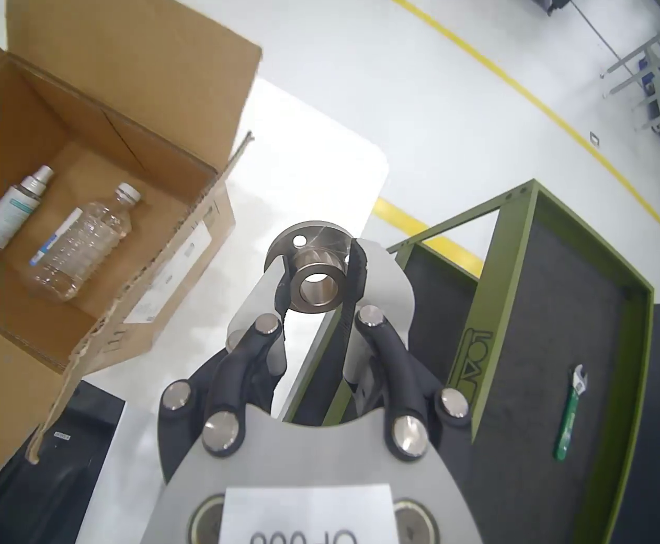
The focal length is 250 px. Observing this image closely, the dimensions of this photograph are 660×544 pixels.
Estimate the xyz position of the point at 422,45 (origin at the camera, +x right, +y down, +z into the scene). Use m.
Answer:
(0.579, -1.425, 1.478)

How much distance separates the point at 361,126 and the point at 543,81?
1773mm

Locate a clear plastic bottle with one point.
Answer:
(78, 247)

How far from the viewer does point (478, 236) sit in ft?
4.434

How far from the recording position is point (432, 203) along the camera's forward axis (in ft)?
4.278

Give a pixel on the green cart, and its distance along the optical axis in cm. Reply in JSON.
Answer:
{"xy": [566, 308], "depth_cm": 43.3}

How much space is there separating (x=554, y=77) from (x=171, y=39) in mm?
2940

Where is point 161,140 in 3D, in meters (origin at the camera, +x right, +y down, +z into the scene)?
(-0.182, -0.140, 0.249)

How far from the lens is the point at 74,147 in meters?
0.354

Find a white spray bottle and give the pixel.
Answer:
[18, 204]

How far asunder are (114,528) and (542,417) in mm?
904

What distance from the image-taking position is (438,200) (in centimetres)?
132.0

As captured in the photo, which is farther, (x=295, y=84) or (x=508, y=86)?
(x=508, y=86)

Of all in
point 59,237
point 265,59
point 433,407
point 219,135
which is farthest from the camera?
point 265,59

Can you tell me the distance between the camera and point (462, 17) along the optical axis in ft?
5.408

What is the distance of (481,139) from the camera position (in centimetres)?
149.1

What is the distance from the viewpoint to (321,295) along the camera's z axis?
12.6 centimetres

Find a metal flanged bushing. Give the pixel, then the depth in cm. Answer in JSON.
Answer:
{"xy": [313, 245], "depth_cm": 12.6}

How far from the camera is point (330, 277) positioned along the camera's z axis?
0.413ft

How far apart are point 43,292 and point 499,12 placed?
3146 millimetres

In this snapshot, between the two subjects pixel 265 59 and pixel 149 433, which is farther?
pixel 265 59

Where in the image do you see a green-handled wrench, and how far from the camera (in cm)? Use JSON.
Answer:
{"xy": [570, 415], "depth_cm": 39.4}
